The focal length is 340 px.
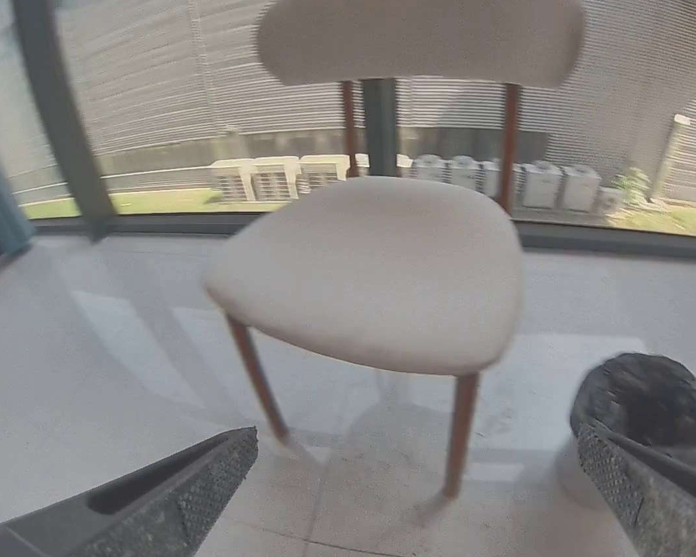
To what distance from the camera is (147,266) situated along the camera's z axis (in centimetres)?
126.8

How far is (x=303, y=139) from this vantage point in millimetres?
1090

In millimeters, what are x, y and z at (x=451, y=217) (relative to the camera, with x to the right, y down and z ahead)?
(144, -86, 461)

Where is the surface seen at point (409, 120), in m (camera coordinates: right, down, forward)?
(0.179, -0.488, 0.983)

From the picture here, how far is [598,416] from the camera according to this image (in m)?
0.375

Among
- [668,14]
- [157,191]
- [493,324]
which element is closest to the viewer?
[493,324]

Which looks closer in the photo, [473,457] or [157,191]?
[473,457]

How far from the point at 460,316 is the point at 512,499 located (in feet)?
1.507

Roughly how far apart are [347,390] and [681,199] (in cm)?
128.2

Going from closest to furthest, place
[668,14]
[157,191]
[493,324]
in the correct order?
1. [493,324]
2. [668,14]
3. [157,191]

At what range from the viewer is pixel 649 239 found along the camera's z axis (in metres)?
0.916

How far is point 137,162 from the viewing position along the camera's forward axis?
1.350 meters

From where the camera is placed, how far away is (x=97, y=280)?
1.252 m

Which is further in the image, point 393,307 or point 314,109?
point 314,109

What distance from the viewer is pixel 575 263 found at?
37.68 inches

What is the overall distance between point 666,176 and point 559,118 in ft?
1.502

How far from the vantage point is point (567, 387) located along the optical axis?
2.159 feet

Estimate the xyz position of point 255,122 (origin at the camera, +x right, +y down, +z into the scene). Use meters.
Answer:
(-0.325, -0.526, 1.099)

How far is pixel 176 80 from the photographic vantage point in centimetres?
106.1

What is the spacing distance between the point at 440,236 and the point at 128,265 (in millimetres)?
1334

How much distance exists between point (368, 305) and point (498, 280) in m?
0.147

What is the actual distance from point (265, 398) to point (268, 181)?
2.855 feet
